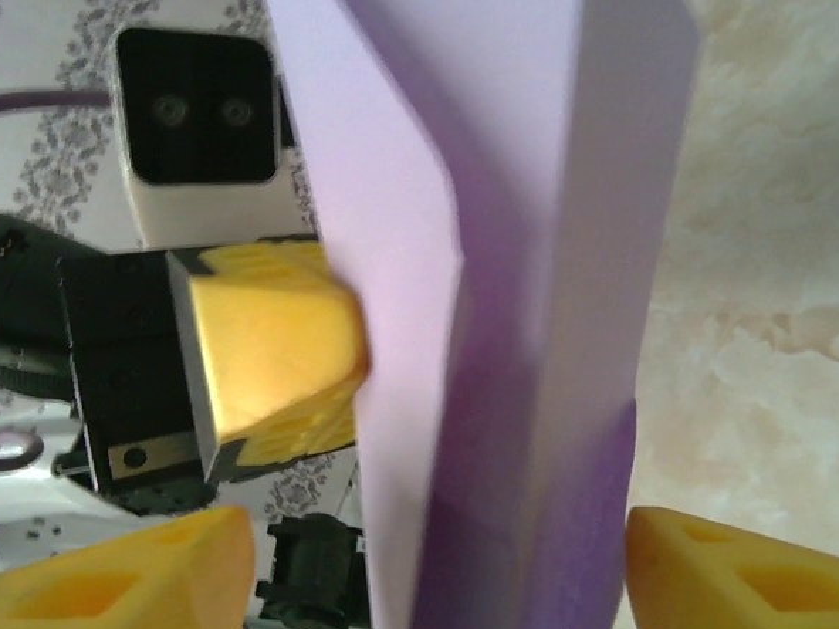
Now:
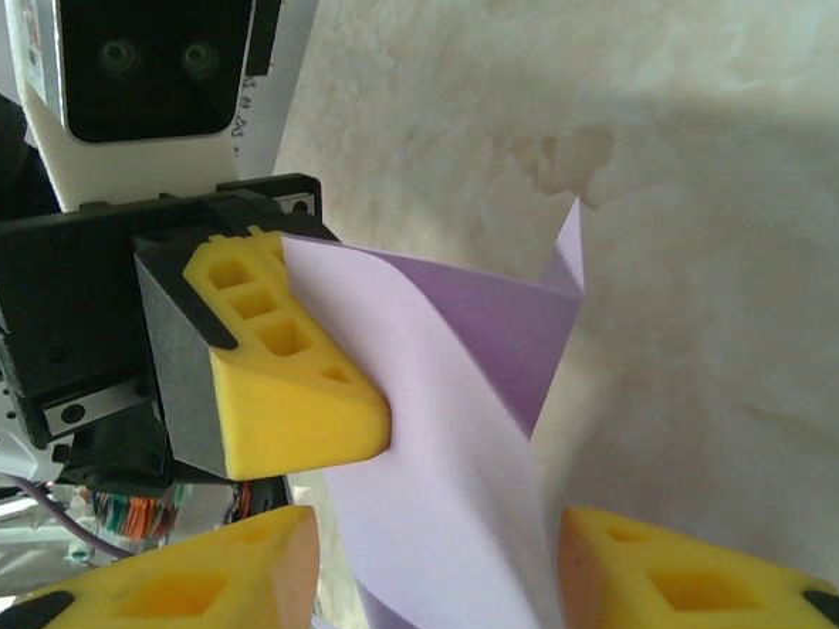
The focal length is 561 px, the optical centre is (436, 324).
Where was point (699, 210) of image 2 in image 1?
out of view
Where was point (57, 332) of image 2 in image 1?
moved
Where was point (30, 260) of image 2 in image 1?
moved
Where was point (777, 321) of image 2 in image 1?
out of view
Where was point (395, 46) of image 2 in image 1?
hidden
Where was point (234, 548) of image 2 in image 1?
on the gripper
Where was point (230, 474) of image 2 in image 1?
moved
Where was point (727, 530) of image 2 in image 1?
out of view
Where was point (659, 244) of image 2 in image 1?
out of view
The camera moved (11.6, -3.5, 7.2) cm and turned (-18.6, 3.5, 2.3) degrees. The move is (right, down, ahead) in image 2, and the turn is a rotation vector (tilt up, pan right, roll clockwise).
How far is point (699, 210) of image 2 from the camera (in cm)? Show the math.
In image 1: out of view, so can't triangulate
Depth by eye ≈ 14.7 cm
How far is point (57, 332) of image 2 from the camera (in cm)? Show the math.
In image 1: it moved, so can't triangulate
Depth by eye ≈ 13.9 cm
